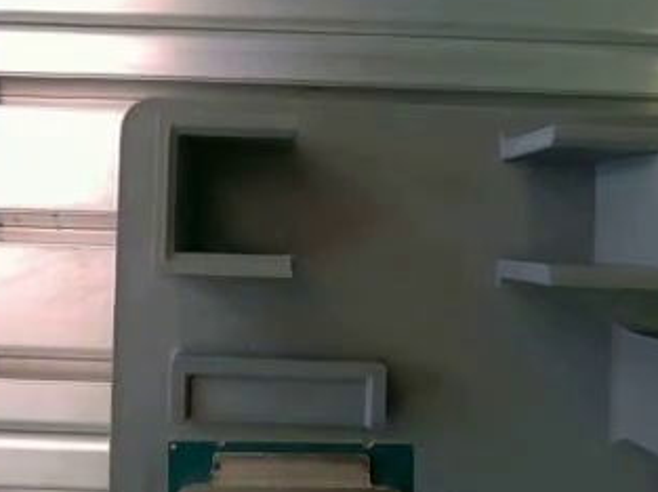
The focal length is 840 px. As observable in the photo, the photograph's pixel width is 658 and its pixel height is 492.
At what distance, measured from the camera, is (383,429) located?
9.41 inches

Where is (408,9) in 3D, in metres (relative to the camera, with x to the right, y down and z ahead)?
(0.023, -0.069, 0.246)

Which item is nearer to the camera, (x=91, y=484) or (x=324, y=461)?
(x=324, y=461)

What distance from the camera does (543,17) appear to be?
0.820 ft

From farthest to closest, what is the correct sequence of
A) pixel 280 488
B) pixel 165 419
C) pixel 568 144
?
pixel 165 419 → pixel 568 144 → pixel 280 488

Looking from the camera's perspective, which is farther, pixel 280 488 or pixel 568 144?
pixel 568 144

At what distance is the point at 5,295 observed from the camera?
236 mm

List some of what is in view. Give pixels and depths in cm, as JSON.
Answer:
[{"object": "grey tray", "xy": [474, 396], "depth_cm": 24.3}]

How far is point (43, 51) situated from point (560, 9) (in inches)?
6.00

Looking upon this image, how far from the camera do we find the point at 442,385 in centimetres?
24.2

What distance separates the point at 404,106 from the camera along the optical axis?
240 mm

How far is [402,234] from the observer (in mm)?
240

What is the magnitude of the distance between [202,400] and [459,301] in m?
0.077

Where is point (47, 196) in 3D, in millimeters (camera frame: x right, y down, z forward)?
(-82, -14, 236)

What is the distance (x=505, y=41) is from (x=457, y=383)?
0.329ft

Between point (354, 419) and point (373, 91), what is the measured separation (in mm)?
94

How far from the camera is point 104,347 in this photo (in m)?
0.239

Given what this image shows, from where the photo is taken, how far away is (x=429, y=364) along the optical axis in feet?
0.793
